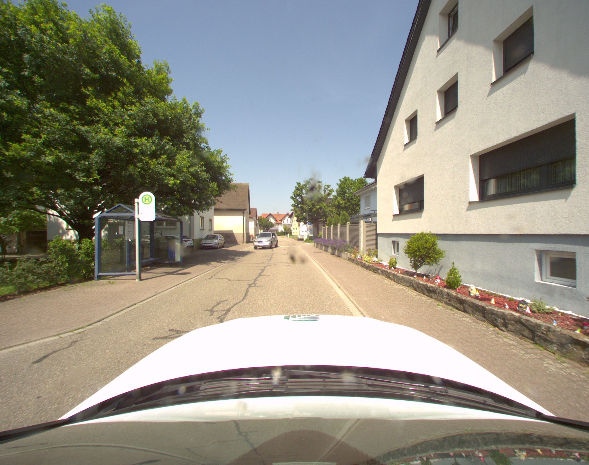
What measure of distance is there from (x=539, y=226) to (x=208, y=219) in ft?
89.7

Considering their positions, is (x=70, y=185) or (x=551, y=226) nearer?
(x=551, y=226)

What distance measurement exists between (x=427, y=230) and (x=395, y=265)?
1766 mm

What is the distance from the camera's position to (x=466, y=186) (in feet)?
18.9

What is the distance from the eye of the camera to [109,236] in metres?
19.4

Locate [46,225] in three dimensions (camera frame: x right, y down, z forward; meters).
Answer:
(-27.24, -0.65, 23.76)

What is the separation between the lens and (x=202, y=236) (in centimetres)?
2401

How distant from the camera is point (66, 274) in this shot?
6.82m

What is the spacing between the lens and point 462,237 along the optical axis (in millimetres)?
5915

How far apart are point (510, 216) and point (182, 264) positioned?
1168 cm

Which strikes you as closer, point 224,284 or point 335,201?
point 224,284

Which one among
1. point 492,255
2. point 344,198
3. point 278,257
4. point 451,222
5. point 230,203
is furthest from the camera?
point 344,198

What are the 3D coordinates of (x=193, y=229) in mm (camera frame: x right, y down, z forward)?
(-9793, -141, 20443)

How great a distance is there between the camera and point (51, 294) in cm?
571

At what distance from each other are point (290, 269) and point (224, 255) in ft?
27.2

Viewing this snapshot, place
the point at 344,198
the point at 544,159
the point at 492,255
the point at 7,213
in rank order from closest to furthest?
the point at 544,159 < the point at 492,255 < the point at 7,213 < the point at 344,198

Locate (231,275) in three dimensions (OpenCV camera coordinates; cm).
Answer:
(-260, 169, 857)

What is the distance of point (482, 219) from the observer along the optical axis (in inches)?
209

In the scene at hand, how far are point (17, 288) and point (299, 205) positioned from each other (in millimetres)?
36201

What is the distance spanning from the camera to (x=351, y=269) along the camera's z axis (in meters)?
8.85

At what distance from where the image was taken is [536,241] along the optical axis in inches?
166

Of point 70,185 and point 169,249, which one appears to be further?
point 169,249

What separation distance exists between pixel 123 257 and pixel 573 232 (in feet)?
43.8
